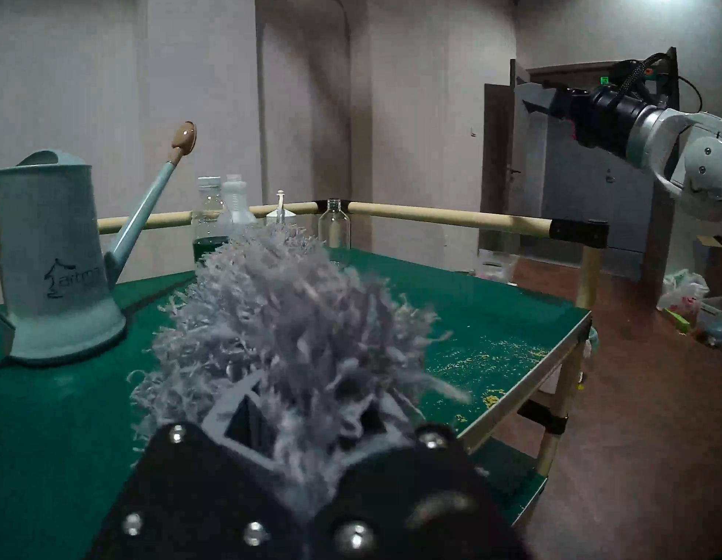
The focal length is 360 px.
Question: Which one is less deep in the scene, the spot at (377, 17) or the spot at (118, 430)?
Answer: Going with the spot at (118, 430).

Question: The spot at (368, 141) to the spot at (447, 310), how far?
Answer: That's roughly 73.6 in.

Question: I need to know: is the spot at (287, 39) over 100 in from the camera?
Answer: no

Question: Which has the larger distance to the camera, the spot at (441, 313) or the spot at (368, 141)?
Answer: The spot at (368, 141) lies farther out.

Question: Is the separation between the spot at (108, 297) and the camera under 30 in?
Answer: yes

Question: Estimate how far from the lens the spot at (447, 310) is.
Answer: Somewhere near 20.2 in.

